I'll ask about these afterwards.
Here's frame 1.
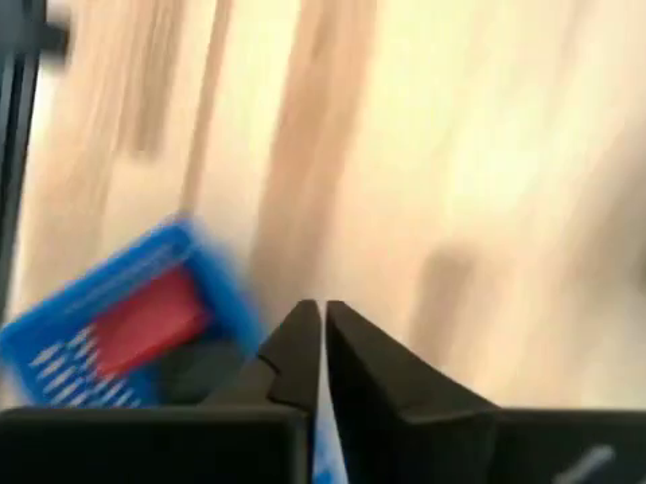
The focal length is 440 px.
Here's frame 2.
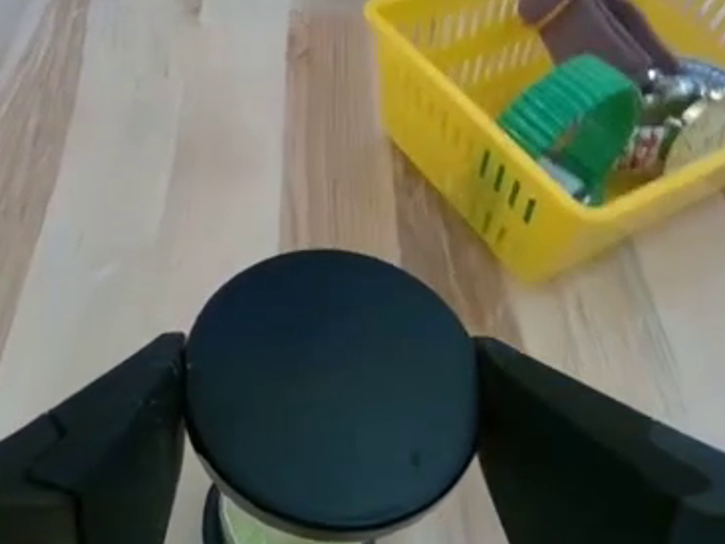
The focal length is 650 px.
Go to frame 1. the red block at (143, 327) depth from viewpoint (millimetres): 214
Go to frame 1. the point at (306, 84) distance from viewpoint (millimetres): 224
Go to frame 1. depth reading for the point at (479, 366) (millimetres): 233
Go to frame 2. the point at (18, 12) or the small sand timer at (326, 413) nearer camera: small sand timer at (326, 413)
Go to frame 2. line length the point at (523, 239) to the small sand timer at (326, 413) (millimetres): 141
